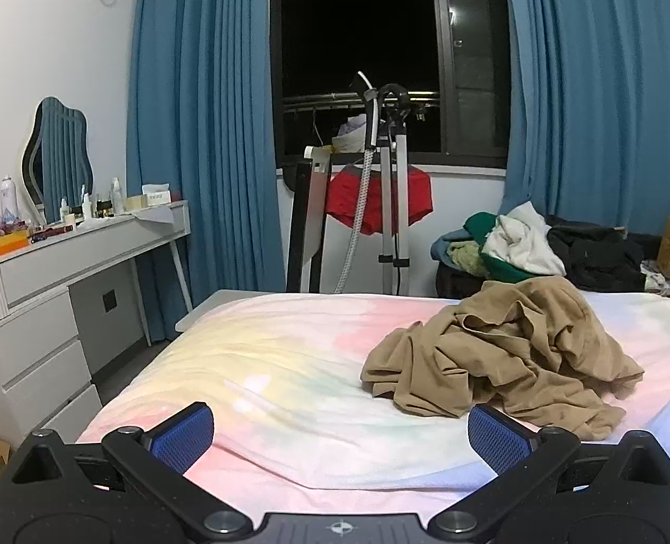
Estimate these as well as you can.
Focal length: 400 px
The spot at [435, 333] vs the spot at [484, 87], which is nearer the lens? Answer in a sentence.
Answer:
The spot at [435, 333] is closest.
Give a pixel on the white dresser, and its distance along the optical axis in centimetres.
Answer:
[36, 303], 91 cm
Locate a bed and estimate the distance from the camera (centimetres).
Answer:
[284, 345], 53 cm
